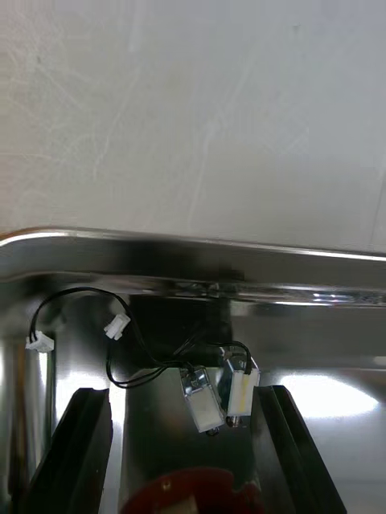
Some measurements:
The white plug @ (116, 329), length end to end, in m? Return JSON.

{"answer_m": 0.011}

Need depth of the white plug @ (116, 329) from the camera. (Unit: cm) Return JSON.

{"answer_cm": 12.0}

